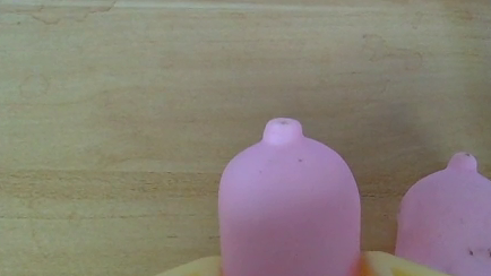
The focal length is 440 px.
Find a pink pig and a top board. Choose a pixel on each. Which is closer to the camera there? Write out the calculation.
Pink pig: pixel (290, 226), depth ≈ 7.5 cm
Top board: pixel (93, 57), depth ≈ 15.5 cm
Depths: 7.5 < 15.5
Answer: pink pig
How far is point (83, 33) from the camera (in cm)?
16.1
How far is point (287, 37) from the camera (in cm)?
16.3
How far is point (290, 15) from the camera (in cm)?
16.9
